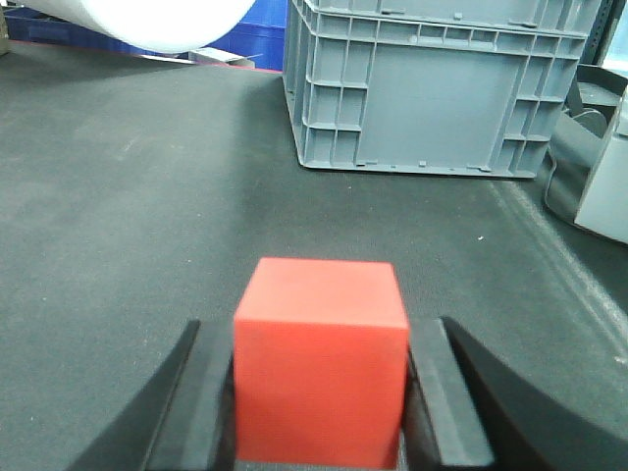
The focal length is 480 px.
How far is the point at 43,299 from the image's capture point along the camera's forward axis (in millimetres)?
444

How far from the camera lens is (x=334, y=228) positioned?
60.6 cm

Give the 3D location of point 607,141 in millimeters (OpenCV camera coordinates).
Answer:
(365, -97, 609)

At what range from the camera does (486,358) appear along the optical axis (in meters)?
0.090

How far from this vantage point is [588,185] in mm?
649

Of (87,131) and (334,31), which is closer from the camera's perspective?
(334,31)

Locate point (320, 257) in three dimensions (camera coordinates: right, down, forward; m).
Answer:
(0.008, 0.043, 0.547)

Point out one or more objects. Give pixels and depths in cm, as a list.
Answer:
- magnetic block [322, 362]: 9.1 cm
- bench [118, 245]: 52.8 cm

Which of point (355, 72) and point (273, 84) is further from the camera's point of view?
point (273, 84)

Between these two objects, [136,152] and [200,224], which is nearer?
[200,224]

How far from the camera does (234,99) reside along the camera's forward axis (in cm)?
100.0

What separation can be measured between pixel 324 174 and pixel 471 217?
221mm

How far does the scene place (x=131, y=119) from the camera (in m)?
0.851

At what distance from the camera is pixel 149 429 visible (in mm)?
74

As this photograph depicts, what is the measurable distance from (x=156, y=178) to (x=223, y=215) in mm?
137

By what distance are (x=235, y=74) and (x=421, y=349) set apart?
1.151 metres

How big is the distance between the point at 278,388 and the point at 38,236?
0.521 m

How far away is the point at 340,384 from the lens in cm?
9.3
